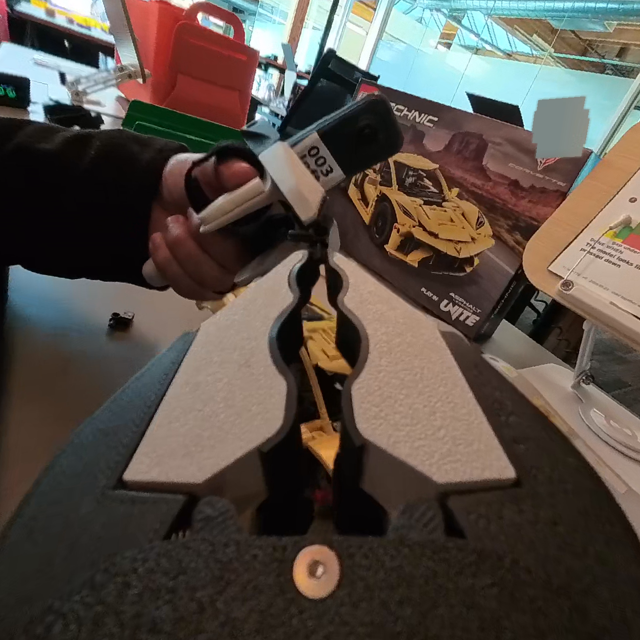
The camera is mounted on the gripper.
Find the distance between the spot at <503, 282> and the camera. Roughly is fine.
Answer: ~0.50 m
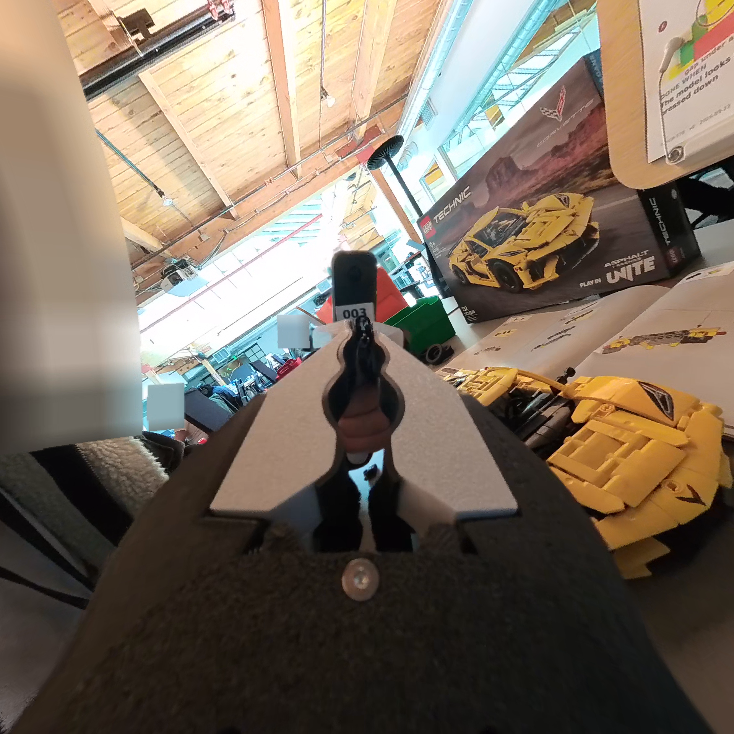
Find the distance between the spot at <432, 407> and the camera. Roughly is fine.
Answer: ~0.09 m
